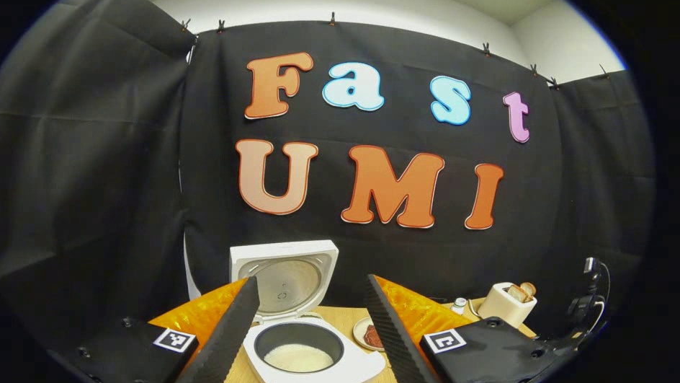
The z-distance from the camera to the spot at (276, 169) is 85.1 cm.
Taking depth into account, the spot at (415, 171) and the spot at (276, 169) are 52.7 cm apart.
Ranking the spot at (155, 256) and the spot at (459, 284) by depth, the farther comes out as the spot at (459, 284).
